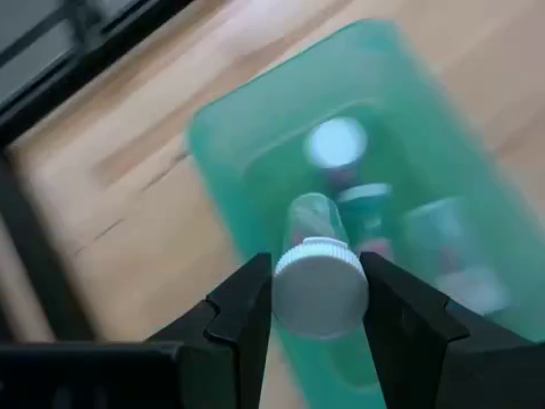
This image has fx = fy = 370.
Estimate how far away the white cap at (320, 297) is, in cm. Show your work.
Real span ≈ 2.6 cm
Endpoints: (320, 238), (320, 339)
Span in pixels = 339 − 238 = 101 px
Depth = focal length × real span / span in pixels = 370 × 2.6 / 101 = 9.5 cm
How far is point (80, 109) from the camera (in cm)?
31.4
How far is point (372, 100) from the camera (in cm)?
27.1
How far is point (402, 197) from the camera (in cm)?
25.0
